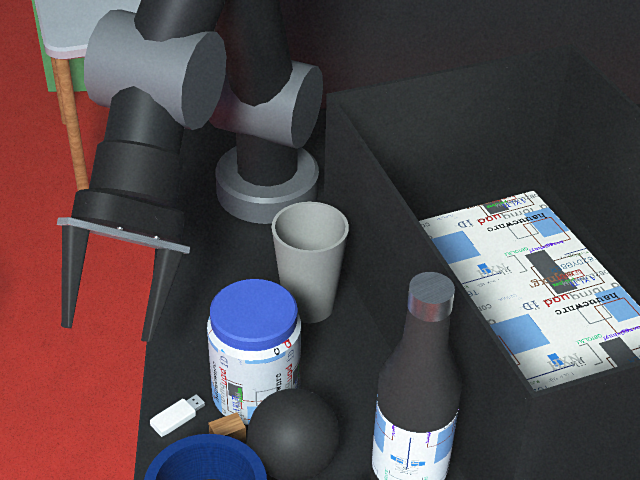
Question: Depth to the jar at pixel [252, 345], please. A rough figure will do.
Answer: The jar at pixel [252, 345] sits about 83 centimetres away.

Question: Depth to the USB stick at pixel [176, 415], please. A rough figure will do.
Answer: The USB stick at pixel [176, 415] sits about 90 centimetres away.

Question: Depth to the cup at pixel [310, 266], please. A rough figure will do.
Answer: The cup at pixel [310, 266] sits about 93 centimetres away.

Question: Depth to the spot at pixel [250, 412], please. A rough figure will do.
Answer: The spot at pixel [250, 412] sits about 88 centimetres away.

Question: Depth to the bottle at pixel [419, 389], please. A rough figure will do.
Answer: The bottle at pixel [419, 389] sits about 74 centimetres away.

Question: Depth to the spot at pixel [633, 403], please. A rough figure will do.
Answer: The spot at pixel [633, 403] sits about 77 centimetres away.

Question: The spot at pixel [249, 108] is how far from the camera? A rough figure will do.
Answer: 102 centimetres, roughly.

